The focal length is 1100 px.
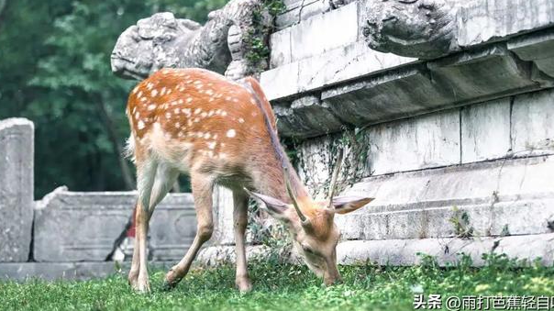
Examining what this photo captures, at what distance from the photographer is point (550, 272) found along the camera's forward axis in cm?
647

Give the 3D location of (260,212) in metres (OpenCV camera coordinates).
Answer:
(-0.15, 0.55, 10.63)

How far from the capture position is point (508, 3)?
6.97 m

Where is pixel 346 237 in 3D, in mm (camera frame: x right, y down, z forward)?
(574, 677, 9130)

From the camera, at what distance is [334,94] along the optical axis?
29.9 feet

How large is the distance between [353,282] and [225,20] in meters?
3.74

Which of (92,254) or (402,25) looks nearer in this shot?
(402,25)

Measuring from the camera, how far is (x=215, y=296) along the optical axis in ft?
24.8

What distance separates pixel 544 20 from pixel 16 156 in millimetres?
10914

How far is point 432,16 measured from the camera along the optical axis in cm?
740

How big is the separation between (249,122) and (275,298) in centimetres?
190

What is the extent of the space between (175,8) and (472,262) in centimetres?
2015

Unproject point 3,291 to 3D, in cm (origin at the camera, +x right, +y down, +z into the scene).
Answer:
(-250, 124, 1008)

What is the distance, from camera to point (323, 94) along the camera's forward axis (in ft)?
30.6

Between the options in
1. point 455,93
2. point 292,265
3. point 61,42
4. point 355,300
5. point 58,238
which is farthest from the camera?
point 61,42

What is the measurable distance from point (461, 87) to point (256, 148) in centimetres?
169

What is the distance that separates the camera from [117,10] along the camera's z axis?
88.6 feet

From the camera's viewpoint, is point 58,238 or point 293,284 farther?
point 58,238

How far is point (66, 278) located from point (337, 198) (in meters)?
7.93

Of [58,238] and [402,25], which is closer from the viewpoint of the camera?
[402,25]

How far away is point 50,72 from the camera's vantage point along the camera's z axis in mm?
25636

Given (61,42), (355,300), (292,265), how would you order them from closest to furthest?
(355,300) < (292,265) < (61,42)

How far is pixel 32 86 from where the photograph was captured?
89.5 feet
